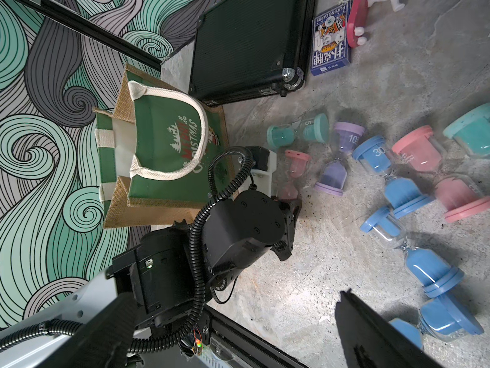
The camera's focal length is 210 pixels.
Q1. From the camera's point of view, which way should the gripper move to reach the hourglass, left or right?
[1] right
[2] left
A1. [1]

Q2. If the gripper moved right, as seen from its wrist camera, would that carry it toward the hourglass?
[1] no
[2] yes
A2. [2]

